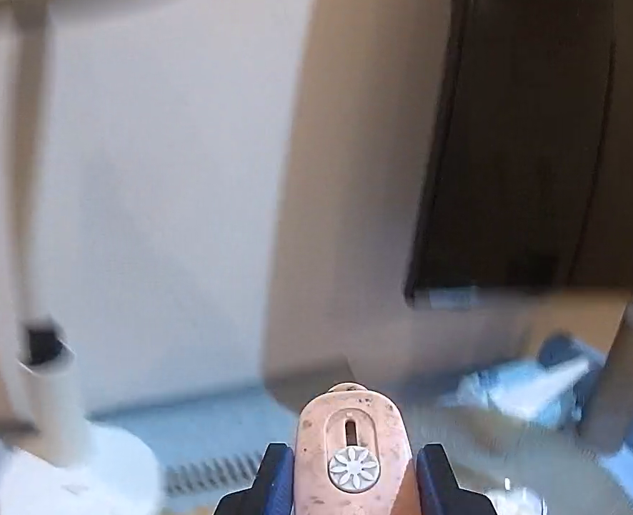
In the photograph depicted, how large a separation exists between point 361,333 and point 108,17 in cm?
41.2

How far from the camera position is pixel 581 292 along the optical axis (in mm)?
470

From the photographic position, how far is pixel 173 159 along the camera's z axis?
35.2 cm

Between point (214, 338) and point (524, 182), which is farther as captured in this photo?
point (214, 338)

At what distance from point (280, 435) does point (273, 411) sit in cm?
3.5

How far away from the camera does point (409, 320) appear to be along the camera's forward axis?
50.9 centimetres

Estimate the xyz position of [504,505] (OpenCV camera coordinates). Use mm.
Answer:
(159, 204, 301)

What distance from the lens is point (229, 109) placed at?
357mm

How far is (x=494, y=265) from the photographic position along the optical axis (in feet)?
1.289

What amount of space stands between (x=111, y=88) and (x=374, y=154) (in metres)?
0.251

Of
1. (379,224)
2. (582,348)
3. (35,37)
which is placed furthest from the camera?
(582,348)

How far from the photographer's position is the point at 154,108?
331 millimetres

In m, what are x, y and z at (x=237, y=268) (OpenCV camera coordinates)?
(-0.074, 0.009, 0.406)

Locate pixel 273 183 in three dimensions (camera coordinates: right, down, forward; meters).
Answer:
(-0.039, -0.068, 0.394)

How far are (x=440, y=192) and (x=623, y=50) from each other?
12.63 inches

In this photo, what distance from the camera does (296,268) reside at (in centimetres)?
43.1

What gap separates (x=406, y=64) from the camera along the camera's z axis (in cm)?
40.2

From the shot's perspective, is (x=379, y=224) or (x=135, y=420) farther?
(x=379, y=224)

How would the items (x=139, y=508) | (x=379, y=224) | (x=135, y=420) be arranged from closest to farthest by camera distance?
(x=139, y=508)
(x=135, y=420)
(x=379, y=224)

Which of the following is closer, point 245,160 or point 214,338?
point 245,160

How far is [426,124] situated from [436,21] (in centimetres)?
11.4

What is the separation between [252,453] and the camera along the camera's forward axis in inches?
14.83

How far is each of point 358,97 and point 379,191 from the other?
0.098 meters
